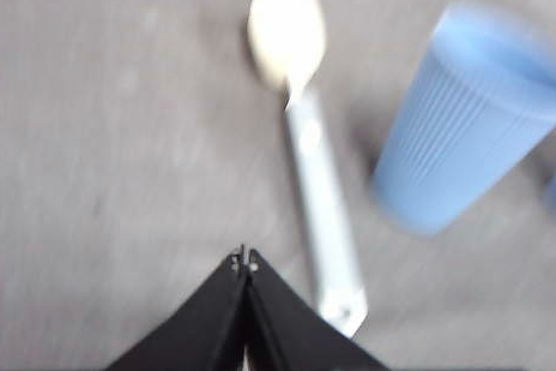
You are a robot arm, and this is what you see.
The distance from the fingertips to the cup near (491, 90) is 18.7 cm.
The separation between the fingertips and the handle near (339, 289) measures 15.5 cm.
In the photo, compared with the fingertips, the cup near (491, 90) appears higher.
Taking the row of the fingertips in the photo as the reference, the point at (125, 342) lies below it.
